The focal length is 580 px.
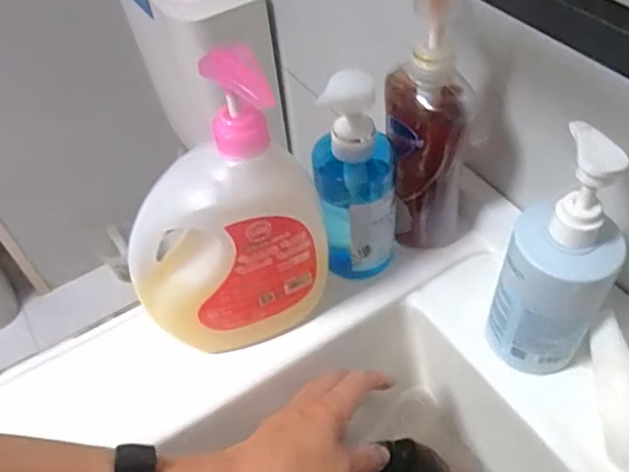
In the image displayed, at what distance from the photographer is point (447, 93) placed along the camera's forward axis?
432 mm

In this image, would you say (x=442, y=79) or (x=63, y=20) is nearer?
(x=442, y=79)

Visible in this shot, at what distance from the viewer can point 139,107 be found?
1350 mm

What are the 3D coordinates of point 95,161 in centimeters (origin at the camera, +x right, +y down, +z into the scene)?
(-53.5, -18.1, 145.5)

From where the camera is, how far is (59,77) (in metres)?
1.260

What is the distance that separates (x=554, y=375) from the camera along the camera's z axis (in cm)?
46.0

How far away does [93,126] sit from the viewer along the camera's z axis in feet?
4.549

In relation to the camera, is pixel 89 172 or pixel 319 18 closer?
pixel 319 18

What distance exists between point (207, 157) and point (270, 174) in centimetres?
4.2

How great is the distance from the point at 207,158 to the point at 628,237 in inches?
12.29

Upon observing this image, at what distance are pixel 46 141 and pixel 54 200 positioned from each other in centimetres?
16.5

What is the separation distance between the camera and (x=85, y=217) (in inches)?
60.02

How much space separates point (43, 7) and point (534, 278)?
1.064m

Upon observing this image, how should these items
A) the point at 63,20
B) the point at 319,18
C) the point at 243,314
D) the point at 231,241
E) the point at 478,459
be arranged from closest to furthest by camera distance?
the point at 231,241 < the point at 243,314 < the point at 478,459 < the point at 319,18 < the point at 63,20

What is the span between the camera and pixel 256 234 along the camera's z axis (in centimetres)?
40.3

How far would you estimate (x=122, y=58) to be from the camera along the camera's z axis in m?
1.239

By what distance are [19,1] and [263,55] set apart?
1.779 feet

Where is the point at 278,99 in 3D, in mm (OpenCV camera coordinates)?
(-57, -218, 930)

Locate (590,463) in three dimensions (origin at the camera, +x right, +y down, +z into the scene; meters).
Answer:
(0.200, 0.165, 0.409)

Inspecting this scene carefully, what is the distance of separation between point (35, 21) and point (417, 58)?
3.162 ft

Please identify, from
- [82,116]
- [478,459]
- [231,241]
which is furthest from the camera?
[82,116]

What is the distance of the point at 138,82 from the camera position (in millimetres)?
1297

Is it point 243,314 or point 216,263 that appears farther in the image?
point 243,314
